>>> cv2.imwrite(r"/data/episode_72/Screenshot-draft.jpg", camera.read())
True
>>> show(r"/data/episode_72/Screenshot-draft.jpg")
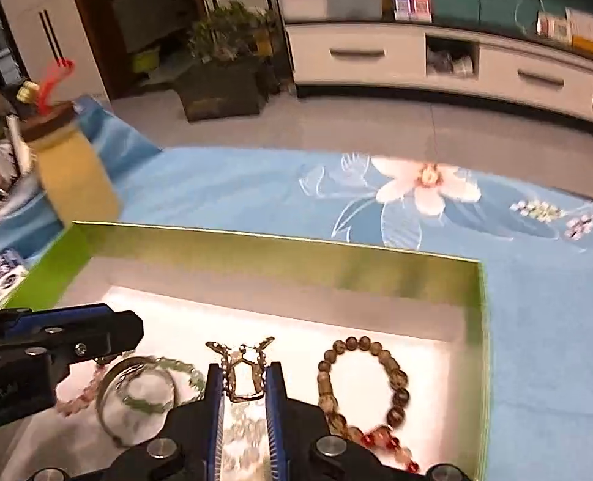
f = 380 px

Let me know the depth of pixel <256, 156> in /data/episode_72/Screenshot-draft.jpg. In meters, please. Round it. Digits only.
0.42

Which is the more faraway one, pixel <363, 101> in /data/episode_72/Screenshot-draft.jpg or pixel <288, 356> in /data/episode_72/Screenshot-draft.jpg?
pixel <363, 101> in /data/episode_72/Screenshot-draft.jpg

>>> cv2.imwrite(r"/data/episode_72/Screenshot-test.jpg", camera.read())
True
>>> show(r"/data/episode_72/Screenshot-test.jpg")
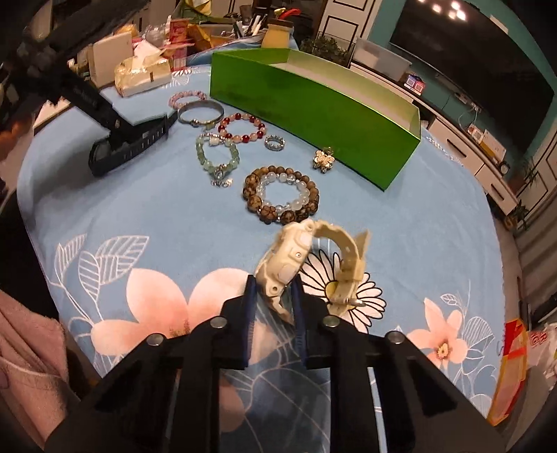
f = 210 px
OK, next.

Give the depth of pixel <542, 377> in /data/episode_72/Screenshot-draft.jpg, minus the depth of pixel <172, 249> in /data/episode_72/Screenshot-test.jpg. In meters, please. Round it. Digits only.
0.06

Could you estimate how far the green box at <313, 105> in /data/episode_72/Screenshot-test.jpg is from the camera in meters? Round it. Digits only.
0.20

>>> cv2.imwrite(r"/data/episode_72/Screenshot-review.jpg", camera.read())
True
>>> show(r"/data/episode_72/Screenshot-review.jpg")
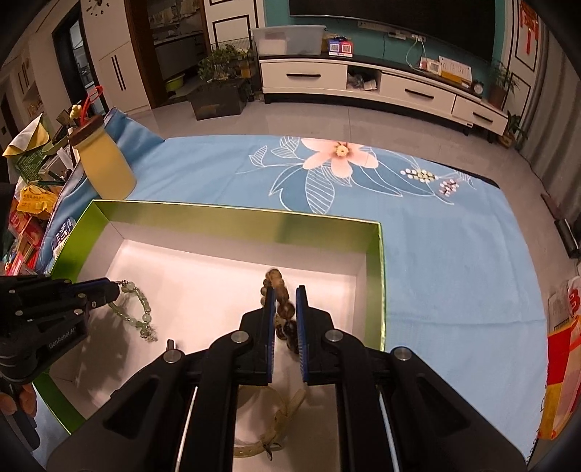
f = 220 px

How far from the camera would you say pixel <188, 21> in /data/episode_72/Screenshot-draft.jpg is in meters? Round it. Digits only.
3.17

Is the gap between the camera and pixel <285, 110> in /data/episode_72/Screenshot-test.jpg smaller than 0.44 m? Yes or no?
yes

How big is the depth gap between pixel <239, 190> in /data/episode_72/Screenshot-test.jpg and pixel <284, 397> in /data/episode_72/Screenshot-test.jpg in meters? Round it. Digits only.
0.08

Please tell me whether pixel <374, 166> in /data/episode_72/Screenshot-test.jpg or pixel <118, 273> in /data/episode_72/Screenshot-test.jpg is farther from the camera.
pixel <374, 166> in /data/episode_72/Screenshot-test.jpg

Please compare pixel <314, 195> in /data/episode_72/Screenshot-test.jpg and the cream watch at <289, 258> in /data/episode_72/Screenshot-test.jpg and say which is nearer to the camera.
cream watch at <289, 258> in /data/episode_72/Screenshot-test.jpg

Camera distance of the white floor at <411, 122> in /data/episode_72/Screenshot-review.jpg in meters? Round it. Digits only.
1.31

